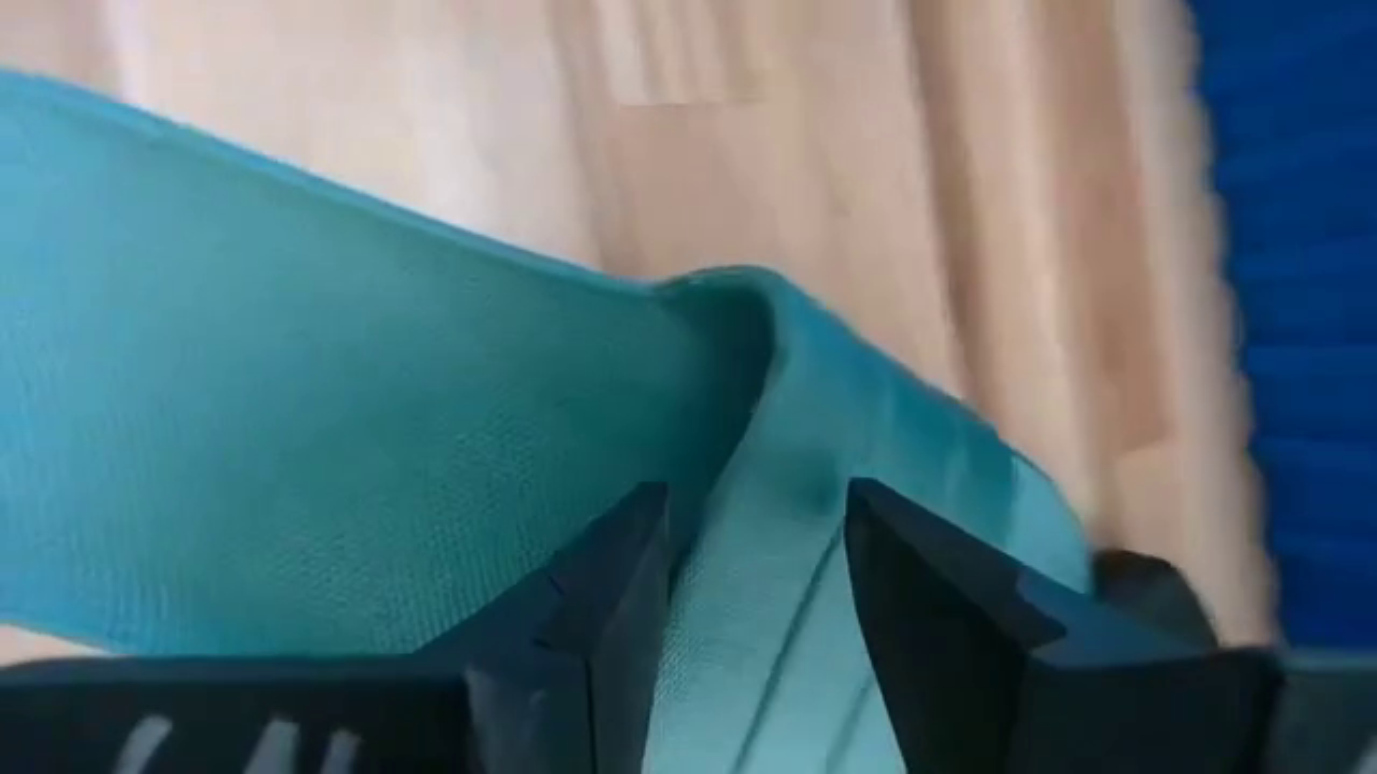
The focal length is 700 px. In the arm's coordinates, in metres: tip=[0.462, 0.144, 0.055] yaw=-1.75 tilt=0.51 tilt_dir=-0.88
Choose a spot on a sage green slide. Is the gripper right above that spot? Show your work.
Sage green slide: at (336, 400)
Where the gripper would land: (642, 470)
Offset right in the picture ~ -0.066 m
Offset up in the picture ~ 0.017 m
Picture right, in the arm's axes = (cos(yaw), sin(yaw)) = (cos(-1.75), sin(-1.75)) = (-0.178, -0.984)
Picture up, in the arm's axes = (-sin(yaw), cos(yaw)) = (0.984, -0.178)
Move = offset right * picture right + offset up * picture up = -0.066 * (-0.178, -0.984) + 0.017 * (0.984, -0.178) = (0.028, 0.062) m
New position = tip + move = (0.462, 0.144) + (0.028, 0.062) = (0.490, 0.206) m
Length of the move = sqrt(0.028**2 + 0.062**2) = 0.068 m
Lined up (within 0.02 m)? 0.068 >= 0.02, so no
